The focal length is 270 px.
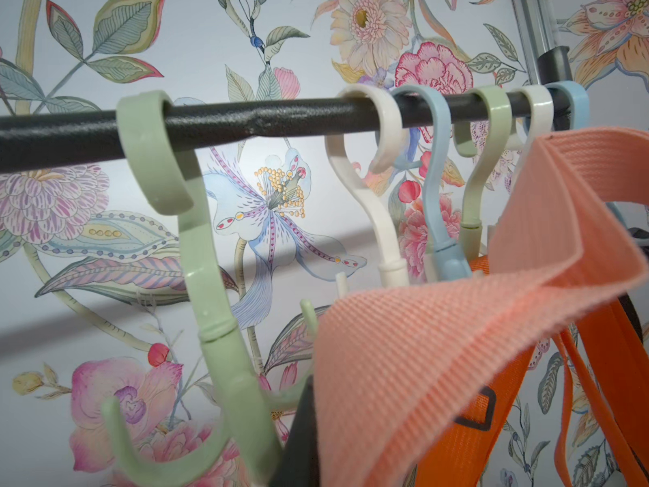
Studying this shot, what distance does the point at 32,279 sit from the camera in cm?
23.2

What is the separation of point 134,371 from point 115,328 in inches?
1.56

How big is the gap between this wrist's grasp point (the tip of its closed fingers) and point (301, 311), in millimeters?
225

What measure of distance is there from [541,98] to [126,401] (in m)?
0.40

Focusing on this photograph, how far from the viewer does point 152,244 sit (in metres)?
0.27

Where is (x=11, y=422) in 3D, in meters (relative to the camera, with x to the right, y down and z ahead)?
(-0.243, 0.131, 0.220)

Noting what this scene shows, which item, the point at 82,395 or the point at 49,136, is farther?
the point at 82,395

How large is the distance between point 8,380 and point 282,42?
0.40 meters

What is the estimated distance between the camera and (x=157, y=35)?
0.915ft

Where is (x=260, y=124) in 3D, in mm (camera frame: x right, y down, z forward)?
(-26, -46, 113)

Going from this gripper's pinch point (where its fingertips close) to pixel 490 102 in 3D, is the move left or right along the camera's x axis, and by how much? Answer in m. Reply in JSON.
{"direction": "right", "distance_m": 0.096}

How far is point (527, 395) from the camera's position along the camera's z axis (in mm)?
451

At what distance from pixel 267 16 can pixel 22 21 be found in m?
0.23

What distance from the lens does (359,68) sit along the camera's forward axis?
0.37m

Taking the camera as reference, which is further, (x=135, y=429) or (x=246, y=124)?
(x=135, y=429)

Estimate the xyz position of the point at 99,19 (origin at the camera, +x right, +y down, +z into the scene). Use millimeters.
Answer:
(-214, -200, 260)

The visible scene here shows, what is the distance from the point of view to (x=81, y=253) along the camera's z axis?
0.24 metres

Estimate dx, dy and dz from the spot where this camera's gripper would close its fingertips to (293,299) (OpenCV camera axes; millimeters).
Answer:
(-37, 11, 219)

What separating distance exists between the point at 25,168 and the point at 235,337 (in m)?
0.09

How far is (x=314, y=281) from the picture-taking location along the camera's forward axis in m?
0.33

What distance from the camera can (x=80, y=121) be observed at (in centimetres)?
9.2

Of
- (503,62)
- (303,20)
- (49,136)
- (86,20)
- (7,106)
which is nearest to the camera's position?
(49,136)

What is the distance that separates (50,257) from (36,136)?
0.21 metres

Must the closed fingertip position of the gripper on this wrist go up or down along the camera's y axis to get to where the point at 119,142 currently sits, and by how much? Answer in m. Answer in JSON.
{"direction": "up", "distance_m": 0.082}

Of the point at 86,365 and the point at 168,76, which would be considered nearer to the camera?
the point at 86,365

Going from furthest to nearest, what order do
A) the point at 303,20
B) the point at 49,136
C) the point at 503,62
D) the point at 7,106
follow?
the point at 503,62 → the point at 303,20 → the point at 7,106 → the point at 49,136

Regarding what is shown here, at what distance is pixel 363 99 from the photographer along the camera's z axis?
13.1cm
